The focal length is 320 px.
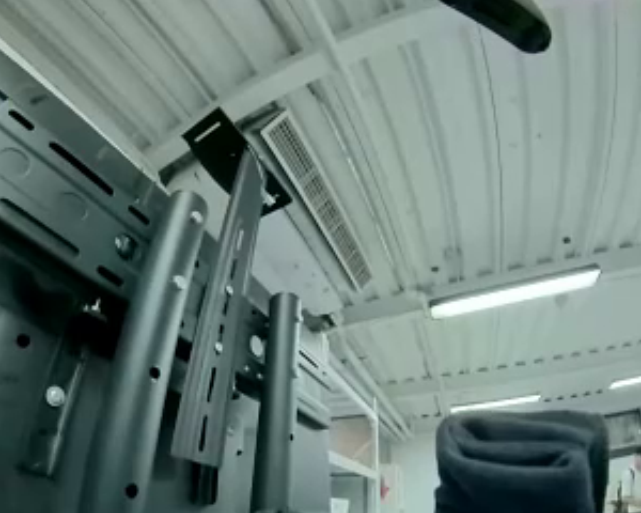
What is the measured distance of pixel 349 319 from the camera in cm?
269.2

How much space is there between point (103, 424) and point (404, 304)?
255.9 centimetres

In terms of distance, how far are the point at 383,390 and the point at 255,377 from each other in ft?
12.62

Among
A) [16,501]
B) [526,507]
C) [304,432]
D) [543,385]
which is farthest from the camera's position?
[543,385]

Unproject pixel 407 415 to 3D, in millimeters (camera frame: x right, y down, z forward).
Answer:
(1358, 2285, 4383)

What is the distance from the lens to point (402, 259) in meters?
2.39

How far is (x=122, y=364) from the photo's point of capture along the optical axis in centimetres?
20.7

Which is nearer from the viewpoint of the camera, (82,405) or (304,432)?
(82,405)

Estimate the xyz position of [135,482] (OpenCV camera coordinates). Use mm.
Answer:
(-123, 146, 157)

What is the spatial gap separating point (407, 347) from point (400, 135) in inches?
87.40

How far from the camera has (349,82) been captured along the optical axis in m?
1.35

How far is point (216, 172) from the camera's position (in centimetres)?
69.4

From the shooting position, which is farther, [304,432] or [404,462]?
[404,462]

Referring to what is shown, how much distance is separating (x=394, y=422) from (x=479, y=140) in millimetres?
3674

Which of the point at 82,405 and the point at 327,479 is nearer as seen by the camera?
the point at 82,405

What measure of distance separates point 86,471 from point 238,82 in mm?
1755

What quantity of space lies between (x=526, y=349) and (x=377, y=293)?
2041mm

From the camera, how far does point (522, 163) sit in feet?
5.98

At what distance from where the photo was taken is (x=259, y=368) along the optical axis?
0.42m

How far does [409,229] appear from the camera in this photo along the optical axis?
2.20 m

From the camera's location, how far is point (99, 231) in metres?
0.28

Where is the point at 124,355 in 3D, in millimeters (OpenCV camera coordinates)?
(-151, 70, 212)

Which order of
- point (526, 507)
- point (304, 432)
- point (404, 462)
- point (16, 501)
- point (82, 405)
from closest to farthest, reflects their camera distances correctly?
point (526, 507) < point (16, 501) < point (82, 405) < point (304, 432) < point (404, 462)
